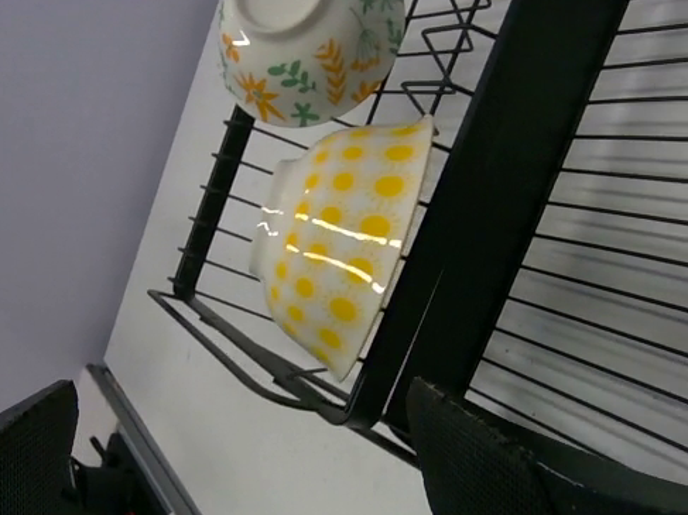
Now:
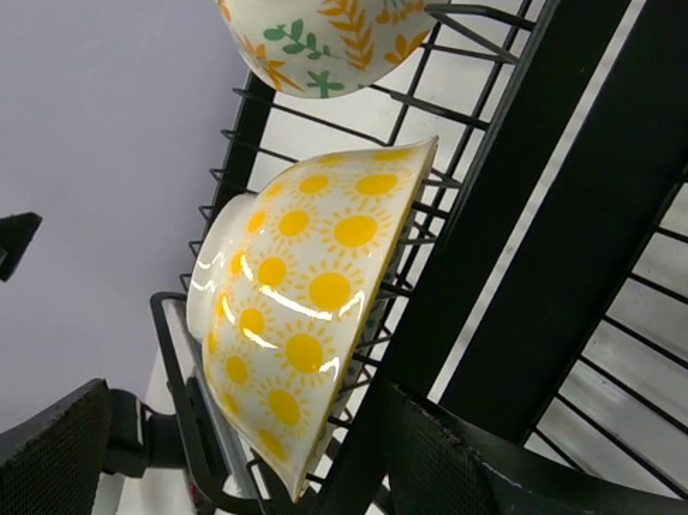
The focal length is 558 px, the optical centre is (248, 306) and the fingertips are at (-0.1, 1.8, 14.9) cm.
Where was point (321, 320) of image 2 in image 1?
[372, 246]
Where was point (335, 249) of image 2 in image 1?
[376, 199]
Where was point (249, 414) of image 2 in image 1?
[312, 319]
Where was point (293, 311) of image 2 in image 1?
[352, 239]
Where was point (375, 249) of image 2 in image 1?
[405, 198]
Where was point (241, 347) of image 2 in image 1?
[308, 271]
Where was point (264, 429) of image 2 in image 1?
[325, 328]
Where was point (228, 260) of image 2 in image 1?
[291, 210]
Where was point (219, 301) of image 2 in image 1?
[288, 239]
